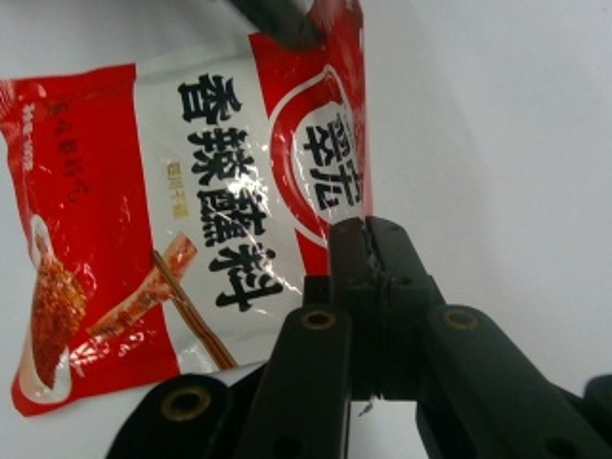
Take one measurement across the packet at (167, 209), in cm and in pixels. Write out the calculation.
True size ~ 14.8 cm
Edge pixels: (26, 243), (365, 162)
Apparent size = sqrt((365 - 26)**2 + (243 - 162)**2) = 349 px
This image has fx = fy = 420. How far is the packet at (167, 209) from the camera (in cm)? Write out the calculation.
Distance from the camera = focal length * true size / apparent size = 420 * 14.8 / 349 = 17.8 cm
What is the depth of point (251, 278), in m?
0.170
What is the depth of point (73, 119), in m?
0.187
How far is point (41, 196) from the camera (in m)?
0.174
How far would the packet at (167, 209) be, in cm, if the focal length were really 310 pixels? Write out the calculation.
Distance from the camera = focal length * true size / apparent size = 310 * 14.8 / 349 = 13.1 cm
